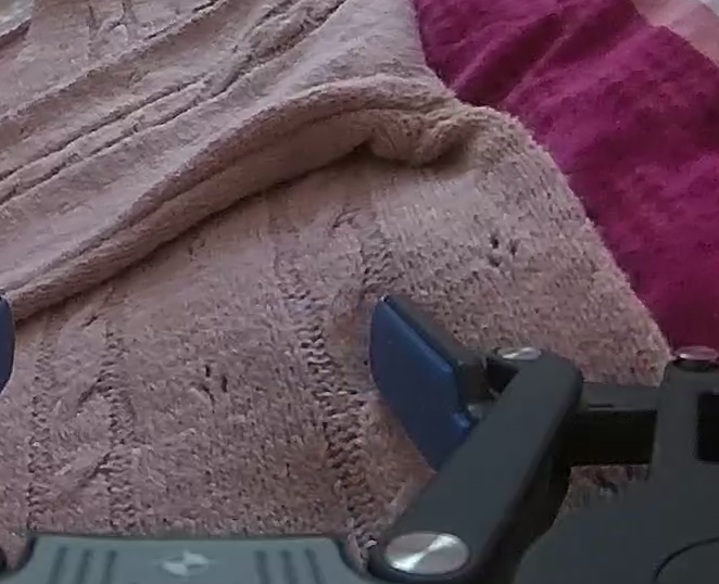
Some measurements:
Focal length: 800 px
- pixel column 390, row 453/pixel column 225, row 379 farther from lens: Pixel column 225, row 379
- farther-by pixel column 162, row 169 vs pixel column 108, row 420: 71 mm
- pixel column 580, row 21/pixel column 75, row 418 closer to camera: Pixel column 75, row 418
